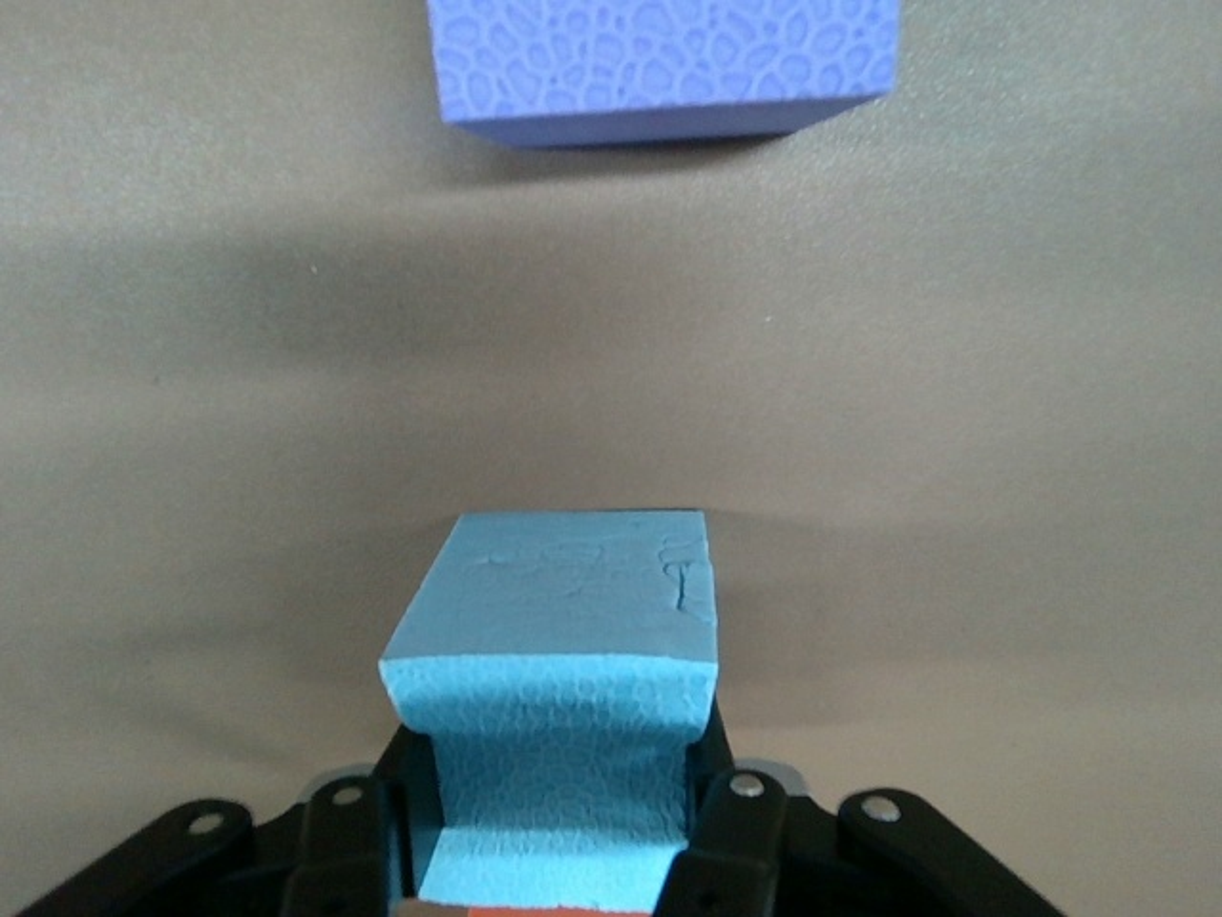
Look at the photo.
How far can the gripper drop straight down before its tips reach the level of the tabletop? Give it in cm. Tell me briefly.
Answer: The tool tip's height over the tabletop is 3.1 cm.
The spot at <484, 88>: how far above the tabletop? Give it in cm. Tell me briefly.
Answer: The spot at <484, 88> is 6.4 cm above the tabletop.
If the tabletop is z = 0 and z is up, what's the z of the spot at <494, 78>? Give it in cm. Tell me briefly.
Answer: The spot at <494, 78> is 6.3 cm above the tabletop.
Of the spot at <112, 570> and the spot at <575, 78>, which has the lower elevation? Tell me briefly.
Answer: The one that's lower is the spot at <112, 570>.
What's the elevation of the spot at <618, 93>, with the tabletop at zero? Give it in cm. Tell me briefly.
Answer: Measured up from the tabletop, the spot at <618, 93> is at 6.3 cm.
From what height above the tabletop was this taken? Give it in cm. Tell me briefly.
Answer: The lens's height over the tabletop is 16.3 cm.
